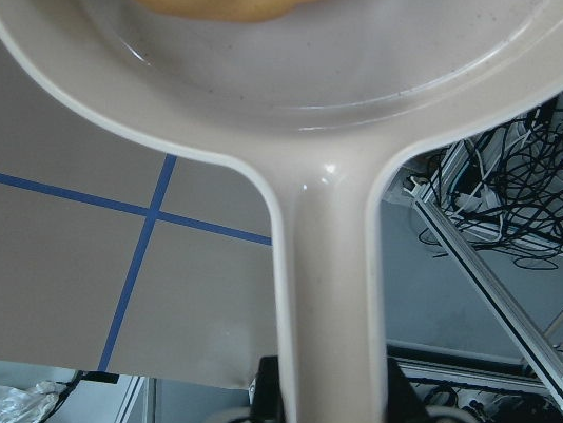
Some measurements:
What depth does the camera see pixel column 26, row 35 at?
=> ~144 mm
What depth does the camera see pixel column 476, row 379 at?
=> ~1736 mm
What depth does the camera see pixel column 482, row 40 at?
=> ~163 mm
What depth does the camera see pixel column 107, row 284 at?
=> ~524 mm
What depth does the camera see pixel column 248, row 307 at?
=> ~576 mm
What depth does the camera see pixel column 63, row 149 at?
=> ~437 mm
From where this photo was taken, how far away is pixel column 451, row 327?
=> ~1735 mm
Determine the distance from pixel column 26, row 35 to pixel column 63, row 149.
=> ~316 mm
